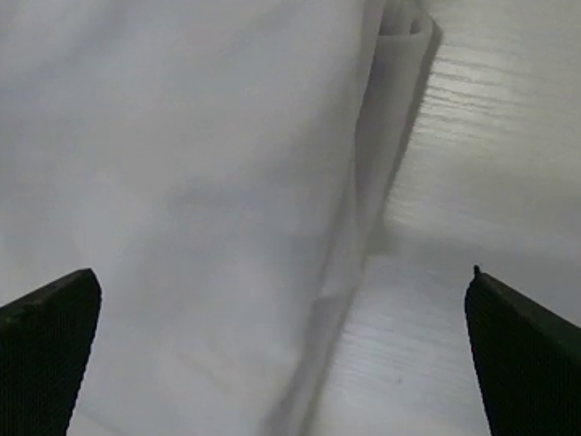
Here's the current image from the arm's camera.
between the shirt at pixel (129, 113) and the surface at (417, 29) which is further from camera
Reply in plain English. Answer: Of the shirt at pixel (129, 113) and the surface at (417, 29), the one with the larger depth is the shirt at pixel (129, 113).
between the surface at (467, 150) and the surface at (128, 173) which is further from camera
Reply in plain English. Answer: Of the surface at (467, 150) and the surface at (128, 173), the one with the larger depth is the surface at (128, 173).
Find the distance between the surface at (457, 370) and the camera. Give it in cm. Round it. Reply in plain English. Answer: The surface at (457, 370) lies at roughly 22 cm from the camera.
What's the depth to the surface at (380, 79)? Give it in cm. Round it. Reply in plain English. Answer: From where the picture was taken, the surface at (380, 79) is about 21 cm away.
What's the distance from my viewpoint to the surface at (310, 273)? Give it in cm. Round it. Reply in plain English. Answer: The distance between the camera and the surface at (310, 273) comes out to 22 cm.
What's the depth of the surface at (207, 25) in this frame? Give it in cm. Round it. Reply in plain English. Answer: The range from the camera to the surface at (207, 25) is 22 cm.
